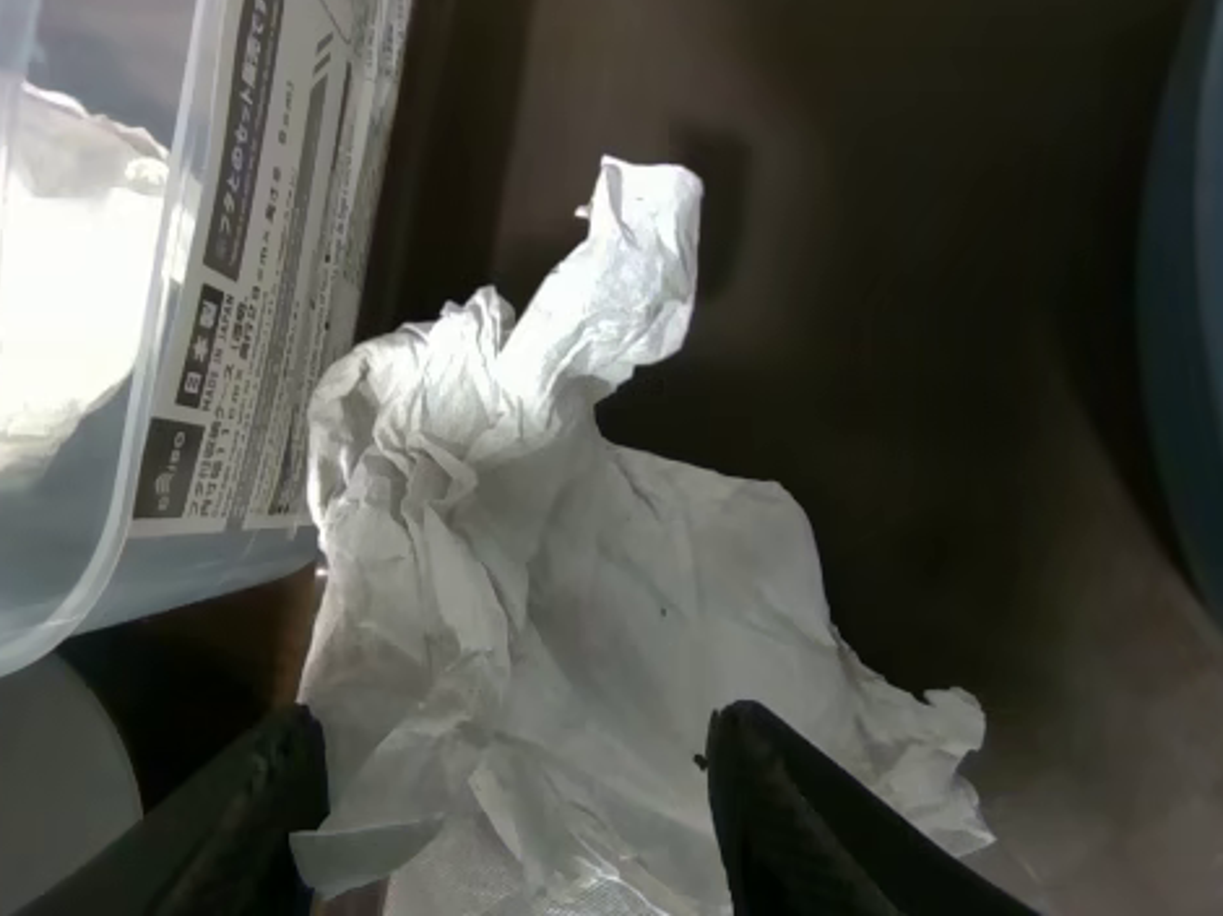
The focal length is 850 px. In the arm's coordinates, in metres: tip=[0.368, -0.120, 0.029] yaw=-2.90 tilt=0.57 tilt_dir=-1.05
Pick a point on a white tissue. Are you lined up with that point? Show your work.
White tissue: at (573, 599)
Going straight down, the gripper lands at: (517, 723)
Gap right in the picture ≈ 0.007 m
Gap up in the picture ≈ 0.016 m
Picture right, in the arm's axes = (cos(yaw), sin(yaw)) = (cos(-2.90), sin(-2.90)) = (-0.971, -0.239)
Picture up, in the arm's axes = (-sin(yaw), cos(yaw)) = (0.239, -0.971)
Move = gap right × picture right + gap up × picture up = 0.007 × (-0.971, -0.239) + 0.016 × (0.239, -0.971) = (-0.003, -0.017) m
New position = tip + move = (0.368, -0.120) + (-0.003, -0.017) = (0.365, -0.137) m
Length of the move = √((-0.003)² + (-0.017)²) = 0.017 m
Lined up (within 0.02 m)? 0.017 < 0.02, so yes
